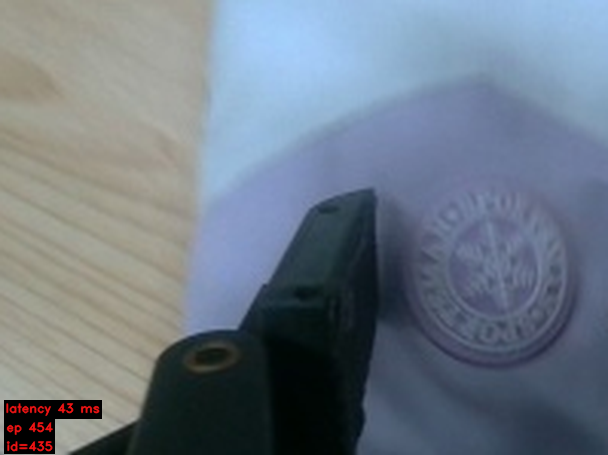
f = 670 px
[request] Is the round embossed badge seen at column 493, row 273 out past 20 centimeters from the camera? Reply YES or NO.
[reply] NO.
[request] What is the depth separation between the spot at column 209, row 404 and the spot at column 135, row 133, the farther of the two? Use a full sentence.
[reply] The distance from the camera to the spot at column 135, row 133 minus the distance to the spot at column 209, row 404 comes out to 9.8 centimeters.
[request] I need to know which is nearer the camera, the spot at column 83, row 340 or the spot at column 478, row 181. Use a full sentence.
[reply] Weighing the spot at column 83, row 340 against the spot at column 478, row 181 for camera distance, the nearer is the spot at column 478, row 181.
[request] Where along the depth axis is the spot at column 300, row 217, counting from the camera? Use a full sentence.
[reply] The distance from the camera to the spot at column 300, row 217 comes out to 9.8 centimeters.
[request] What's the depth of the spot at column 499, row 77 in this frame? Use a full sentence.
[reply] In this image, the depth of the spot at column 499, row 77 is roughly 9.3 centimeters.
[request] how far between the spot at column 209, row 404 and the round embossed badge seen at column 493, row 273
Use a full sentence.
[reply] From the spot at column 209, row 404 to the round embossed badge seen at column 493, row 273 it is 5.7 centimeters.
